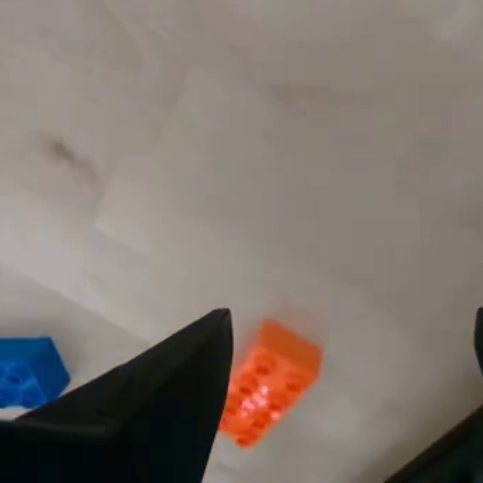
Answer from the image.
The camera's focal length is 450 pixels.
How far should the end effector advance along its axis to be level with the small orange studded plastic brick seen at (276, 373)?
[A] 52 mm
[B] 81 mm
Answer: [B]
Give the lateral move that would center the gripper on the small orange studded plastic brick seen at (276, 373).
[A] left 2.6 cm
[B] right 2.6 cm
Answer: [A]
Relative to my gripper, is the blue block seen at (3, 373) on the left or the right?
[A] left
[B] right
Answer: [A]
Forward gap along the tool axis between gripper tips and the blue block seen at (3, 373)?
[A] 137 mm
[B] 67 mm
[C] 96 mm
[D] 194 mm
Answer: [C]
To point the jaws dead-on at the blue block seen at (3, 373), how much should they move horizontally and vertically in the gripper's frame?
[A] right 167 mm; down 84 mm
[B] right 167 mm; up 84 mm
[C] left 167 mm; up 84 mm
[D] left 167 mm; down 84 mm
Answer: [D]
